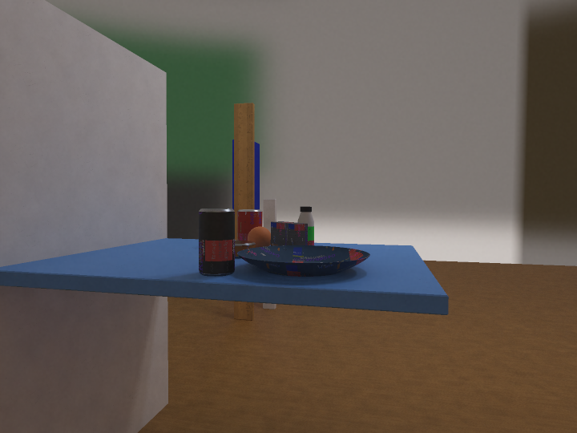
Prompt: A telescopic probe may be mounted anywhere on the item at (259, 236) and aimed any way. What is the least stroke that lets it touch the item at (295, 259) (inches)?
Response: 5.5 inches

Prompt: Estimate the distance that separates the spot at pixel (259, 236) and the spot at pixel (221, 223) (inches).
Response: 13.5 inches

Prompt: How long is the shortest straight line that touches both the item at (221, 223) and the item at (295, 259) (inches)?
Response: 0.3 inches

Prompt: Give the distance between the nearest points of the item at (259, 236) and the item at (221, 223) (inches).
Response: 10.9 inches

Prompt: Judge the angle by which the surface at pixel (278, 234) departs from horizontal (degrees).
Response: 90 deg

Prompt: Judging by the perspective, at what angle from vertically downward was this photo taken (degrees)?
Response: 88 deg

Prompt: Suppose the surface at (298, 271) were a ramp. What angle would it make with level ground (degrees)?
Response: 29 deg

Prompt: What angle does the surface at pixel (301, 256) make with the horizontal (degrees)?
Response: 28 deg

